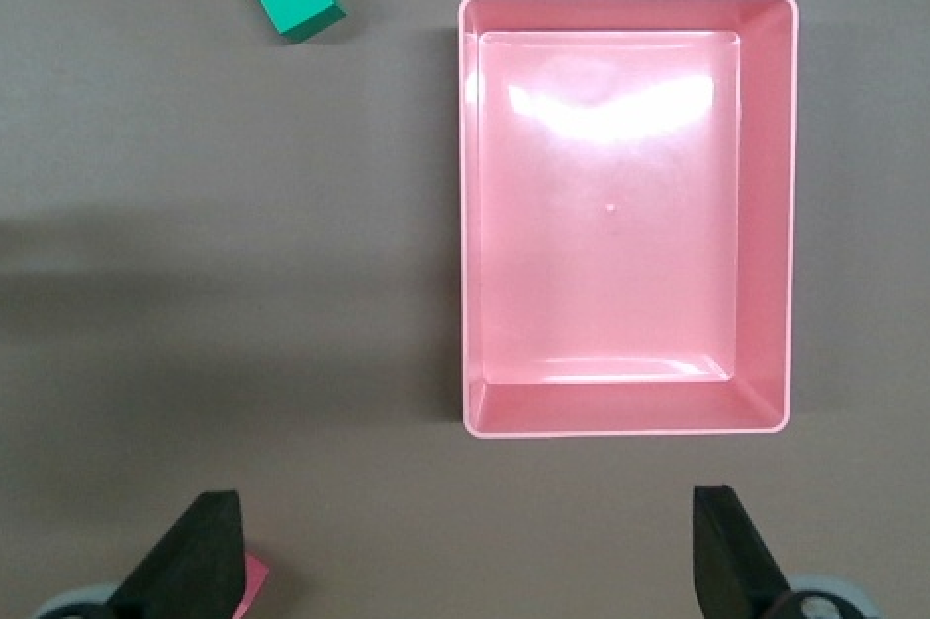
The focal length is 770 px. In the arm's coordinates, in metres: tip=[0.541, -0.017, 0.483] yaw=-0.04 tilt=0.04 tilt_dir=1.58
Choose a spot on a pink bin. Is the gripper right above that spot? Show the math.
Pink bin: pixel (469, 220)
Where the gripper would land: (502, 249)
Gap right in the picture ≈ -0.024 m
Gap up in the picture ≈ 0.030 m
Picture right, in the arm's axes = (cos(yaw), sin(yaw)) = (cos(-0.04), sin(-0.04)) = (0.999, -0.040)
Picture up, in the arm's axes = (-sin(yaw), cos(yaw)) = (0.040, 0.999)
Move = gap right × picture right + gap up × picture up = -0.024 × (0.999, -0.040) + 0.030 × (0.040, 0.999) = (-0.023, 0.031) m
Goal = tip + move = (0.541, -0.017) + (-0.023, 0.031) = (0.518, 0.014) m
Distance to move = √((-0.023)² + 0.031²) = 0.039 m
Lined up (within 0.02 m)? 0.039 ≥ 0.02, so no
